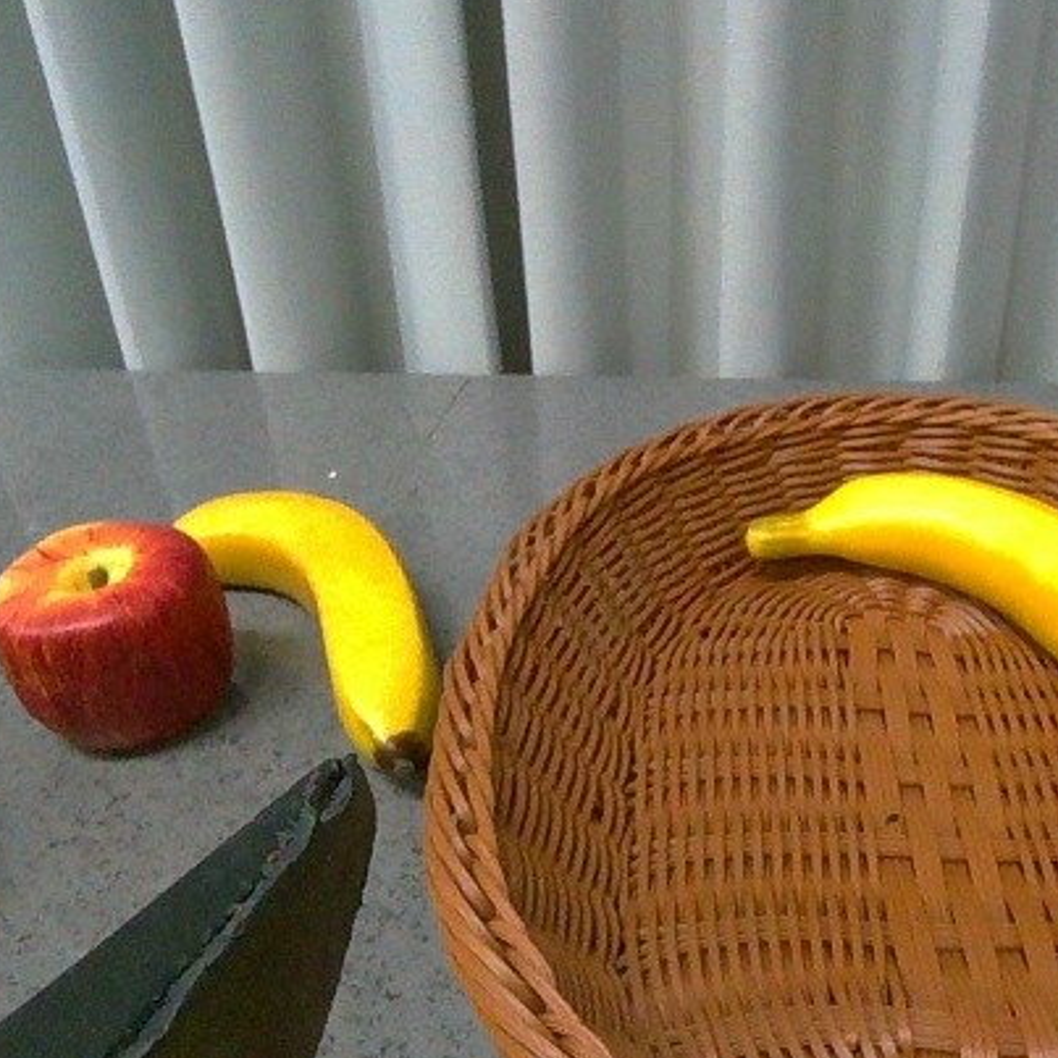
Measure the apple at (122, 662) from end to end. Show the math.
True size ≈ 7.6 cm
Endpoints: (77, 527), (150, 746)
Size in pixels = √((150 − 77)² + (746 − 527)²) = 231 px
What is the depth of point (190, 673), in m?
0.334
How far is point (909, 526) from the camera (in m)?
0.379
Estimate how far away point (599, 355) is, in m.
0.645
